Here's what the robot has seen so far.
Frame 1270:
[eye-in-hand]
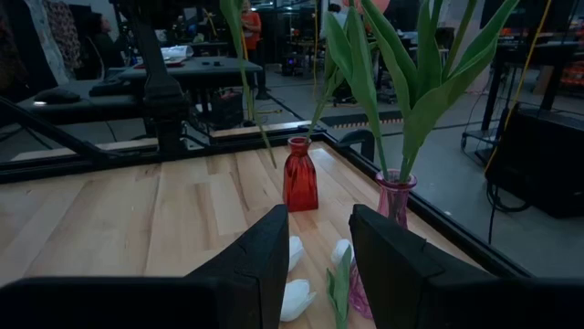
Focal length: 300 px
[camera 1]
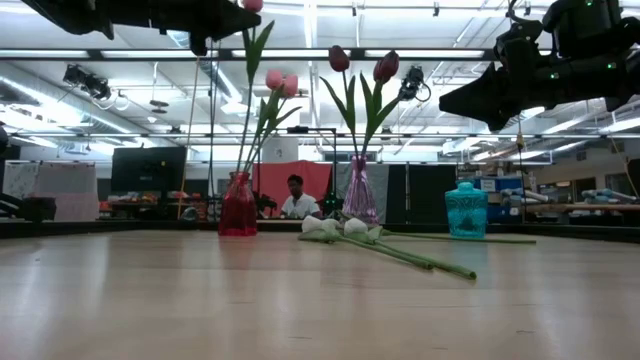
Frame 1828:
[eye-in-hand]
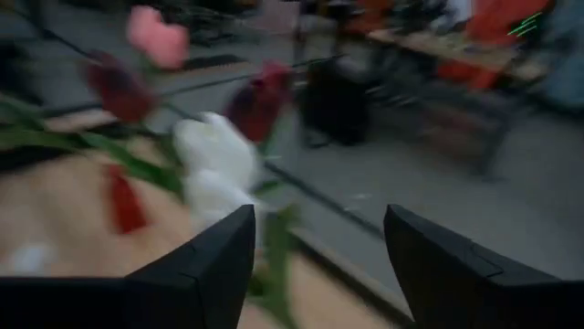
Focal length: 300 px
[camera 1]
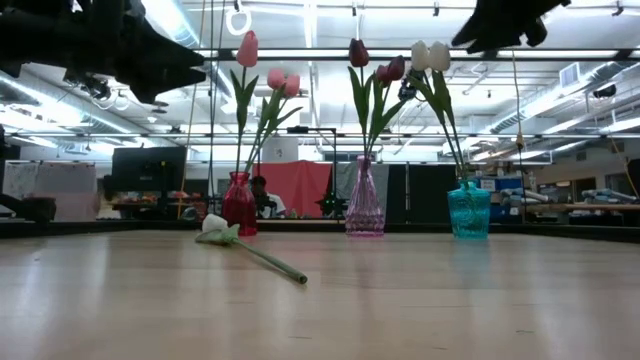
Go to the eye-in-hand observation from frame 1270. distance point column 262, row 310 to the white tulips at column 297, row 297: 24.6 cm
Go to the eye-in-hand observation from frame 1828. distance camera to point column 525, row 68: 202.7 cm
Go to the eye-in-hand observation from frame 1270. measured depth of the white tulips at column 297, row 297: 28.9 cm
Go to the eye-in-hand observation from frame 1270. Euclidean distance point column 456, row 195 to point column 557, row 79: 135.7 cm
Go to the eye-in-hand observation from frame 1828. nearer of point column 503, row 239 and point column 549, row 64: Point column 503, row 239
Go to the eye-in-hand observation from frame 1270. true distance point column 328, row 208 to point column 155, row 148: 43.6 cm
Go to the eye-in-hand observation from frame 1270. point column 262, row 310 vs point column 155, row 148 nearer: Point column 262, row 310
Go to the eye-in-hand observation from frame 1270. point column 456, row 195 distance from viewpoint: 207.5 cm
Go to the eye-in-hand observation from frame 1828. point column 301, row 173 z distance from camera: 215.2 cm
